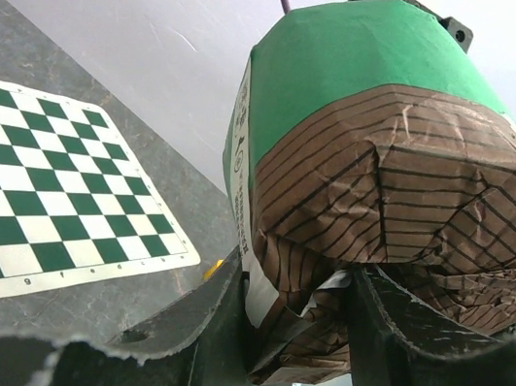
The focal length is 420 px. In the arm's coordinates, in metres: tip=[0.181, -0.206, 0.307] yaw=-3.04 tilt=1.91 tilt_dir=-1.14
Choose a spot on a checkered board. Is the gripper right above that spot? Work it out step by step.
Checkered board: pixel (34, 210)
Where the gripper would land: (300, 252)
Gap right in the picture ≈ -0.140 m
Gap up in the picture ≈ 0.293 m
Picture right, in the arm's axes = (cos(yaw), sin(yaw)) = (cos(-3.04), sin(-3.04)) = (-0.995, -0.101)
Picture up, in the arm's axes = (-sin(yaw), cos(yaw)) = (0.101, -0.995)
Move = gap right * picture right + gap up * picture up = -0.140 * (-0.995, -0.101) + 0.293 * (0.101, -0.995) = (0.169, -0.277) m
New position = tip + move = (0.181, -0.206) + (0.169, -0.277) = (0.350, -0.483) m
Length of the move = sqrt(0.169^2 + (-0.277)^2) = 0.324 m
Lined up (within 0.02 m)? 0.324 >= 0.02, so no
